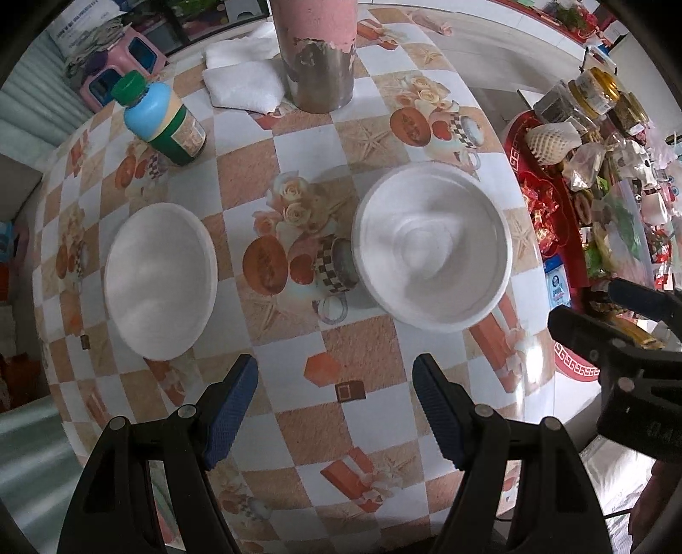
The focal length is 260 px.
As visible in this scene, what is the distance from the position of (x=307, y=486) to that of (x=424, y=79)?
47.0 centimetres

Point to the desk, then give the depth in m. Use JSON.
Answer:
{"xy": [374, 435], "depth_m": 0.217}

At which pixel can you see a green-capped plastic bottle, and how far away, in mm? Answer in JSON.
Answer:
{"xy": [164, 122], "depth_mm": 152}

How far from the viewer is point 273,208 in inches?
8.76

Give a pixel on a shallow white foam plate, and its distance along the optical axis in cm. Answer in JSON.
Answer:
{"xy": [161, 279], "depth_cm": 21.9}

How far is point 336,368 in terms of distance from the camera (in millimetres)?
218

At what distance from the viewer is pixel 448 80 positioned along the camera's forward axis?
218mm

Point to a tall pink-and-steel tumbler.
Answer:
(318, 56)

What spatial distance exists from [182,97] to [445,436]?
1.345 ft

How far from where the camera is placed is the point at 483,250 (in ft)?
0.637

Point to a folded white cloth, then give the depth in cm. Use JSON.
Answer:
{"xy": [243, 83], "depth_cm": 19.7}

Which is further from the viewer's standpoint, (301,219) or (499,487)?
(301,219)

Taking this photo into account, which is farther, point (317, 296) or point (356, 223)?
point (317, 296)

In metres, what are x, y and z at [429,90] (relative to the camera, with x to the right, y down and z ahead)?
(0.107, -0.228, 0.218)

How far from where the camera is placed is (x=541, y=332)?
20.9 cm

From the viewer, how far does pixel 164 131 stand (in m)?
0.160

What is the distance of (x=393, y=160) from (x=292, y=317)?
0.569 ft

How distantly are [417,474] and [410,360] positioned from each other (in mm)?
133

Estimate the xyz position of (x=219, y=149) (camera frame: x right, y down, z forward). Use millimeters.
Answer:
(-120, -147, 225)

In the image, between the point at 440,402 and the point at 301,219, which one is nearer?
the point at 440,402

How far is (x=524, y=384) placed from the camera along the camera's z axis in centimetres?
20.8

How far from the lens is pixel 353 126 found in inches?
8.83
